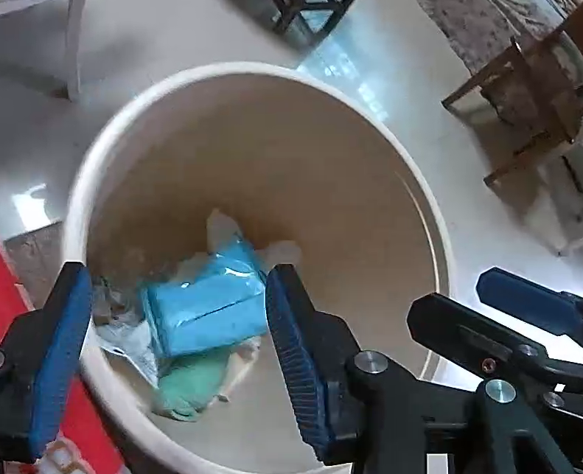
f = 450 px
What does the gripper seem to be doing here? Putting in or picking out rubbish
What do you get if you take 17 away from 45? Taking 17 away from 45 leaves 28.
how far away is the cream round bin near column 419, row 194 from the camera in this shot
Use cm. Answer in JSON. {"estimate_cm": 33.3}
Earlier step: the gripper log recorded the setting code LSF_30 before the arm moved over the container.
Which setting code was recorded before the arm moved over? LSF_30
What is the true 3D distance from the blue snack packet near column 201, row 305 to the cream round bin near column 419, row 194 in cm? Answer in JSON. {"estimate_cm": 20.4}
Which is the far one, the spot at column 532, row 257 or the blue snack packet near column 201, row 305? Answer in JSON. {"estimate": "spot at column 532, row 257"}
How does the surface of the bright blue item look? Shiny and creased
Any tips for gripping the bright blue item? Pinch it gently by a loose edge so it doesn't slip or tear.
